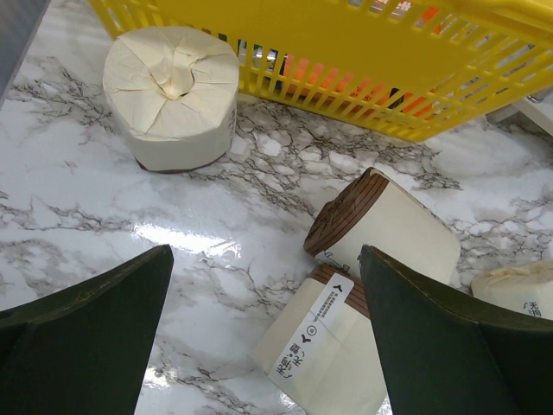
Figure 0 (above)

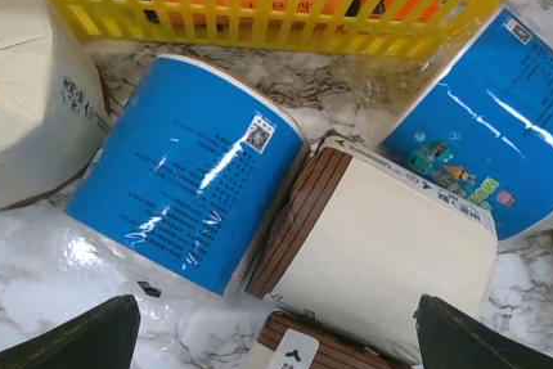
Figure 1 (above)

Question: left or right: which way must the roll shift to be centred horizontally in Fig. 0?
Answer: Right.

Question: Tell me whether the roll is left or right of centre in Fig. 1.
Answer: Right.

